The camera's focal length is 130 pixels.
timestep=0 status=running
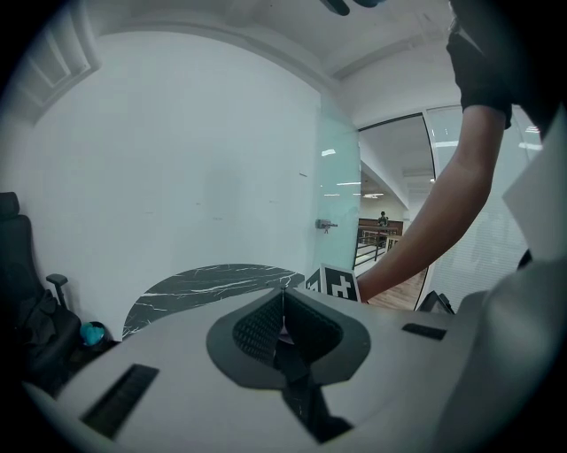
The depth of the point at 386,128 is 1.62 metres.
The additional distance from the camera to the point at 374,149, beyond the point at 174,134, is 1.69 metres.
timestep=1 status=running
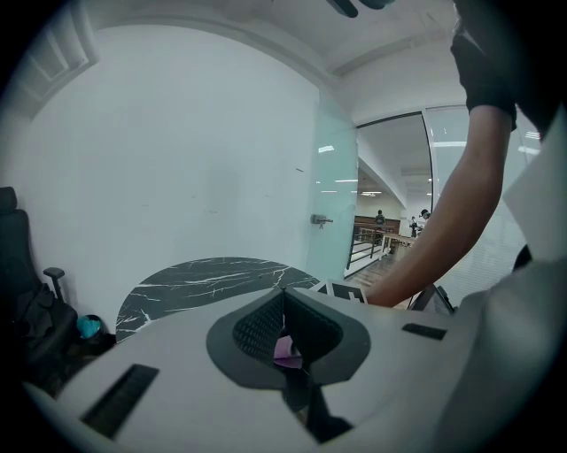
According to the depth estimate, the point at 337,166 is 1.30 metres from the camera.
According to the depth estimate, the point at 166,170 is 0.56 metres from the camera.
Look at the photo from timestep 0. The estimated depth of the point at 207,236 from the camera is 0.72 metres.
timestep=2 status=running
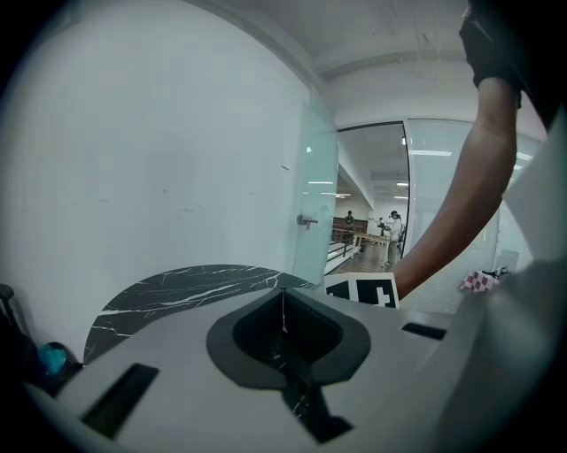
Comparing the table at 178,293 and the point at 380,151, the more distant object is the point at 380,151.
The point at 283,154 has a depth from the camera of 0.97 metres.
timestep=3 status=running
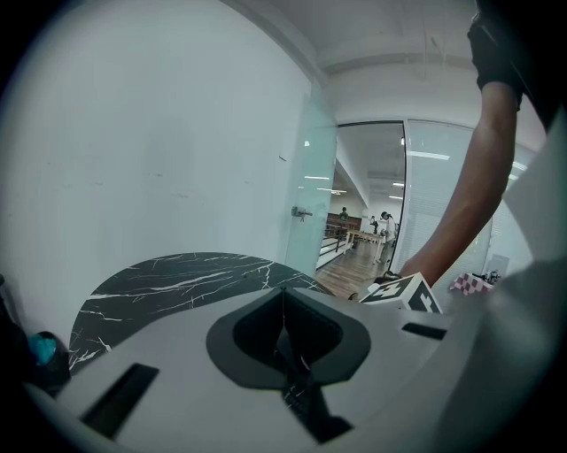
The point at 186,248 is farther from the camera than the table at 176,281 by 0.23 metres.
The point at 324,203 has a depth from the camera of 1.63 metres.
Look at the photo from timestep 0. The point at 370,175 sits 2.53 metres from the camera.
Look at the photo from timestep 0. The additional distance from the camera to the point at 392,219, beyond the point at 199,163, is 3.03 metres.
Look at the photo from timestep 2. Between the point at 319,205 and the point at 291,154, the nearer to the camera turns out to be the point at 291,154.
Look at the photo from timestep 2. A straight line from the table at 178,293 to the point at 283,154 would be 1.06 metres long.
